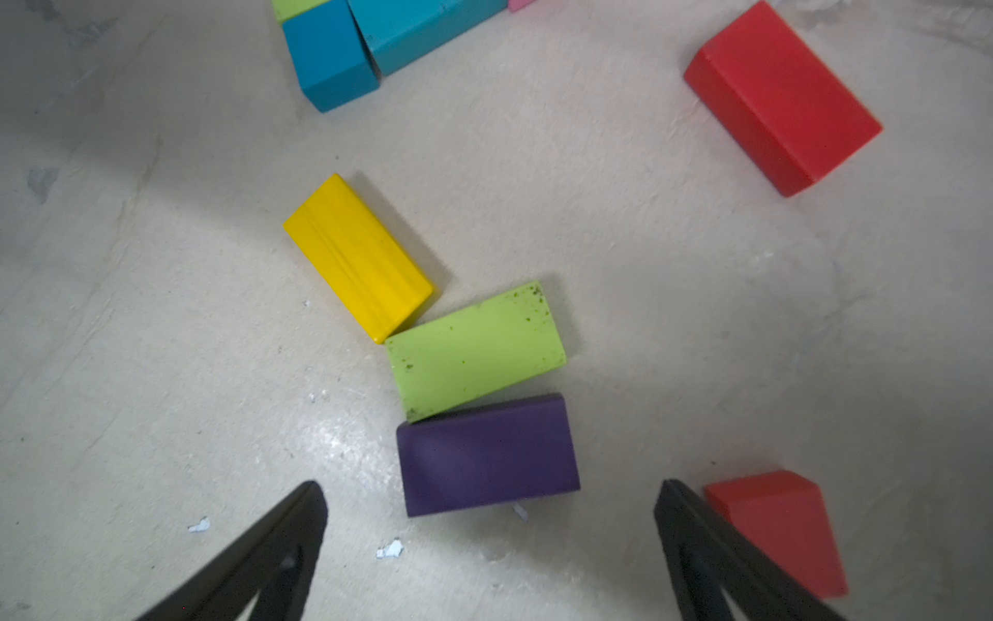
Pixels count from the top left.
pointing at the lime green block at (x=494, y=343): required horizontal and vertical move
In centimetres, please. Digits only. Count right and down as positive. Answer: (0.0, -2.1)
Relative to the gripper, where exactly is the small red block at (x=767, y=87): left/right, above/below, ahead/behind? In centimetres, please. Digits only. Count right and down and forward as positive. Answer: (9.8, -9.8, 8.3)
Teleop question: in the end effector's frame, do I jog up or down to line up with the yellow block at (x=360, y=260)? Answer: up
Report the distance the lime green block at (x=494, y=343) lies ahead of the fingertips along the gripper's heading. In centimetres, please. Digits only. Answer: 4.4
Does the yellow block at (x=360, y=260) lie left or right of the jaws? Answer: left
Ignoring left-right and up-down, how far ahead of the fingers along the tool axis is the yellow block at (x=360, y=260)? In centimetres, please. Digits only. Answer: 6.4
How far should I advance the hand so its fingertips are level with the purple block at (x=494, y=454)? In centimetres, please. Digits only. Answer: 2.6
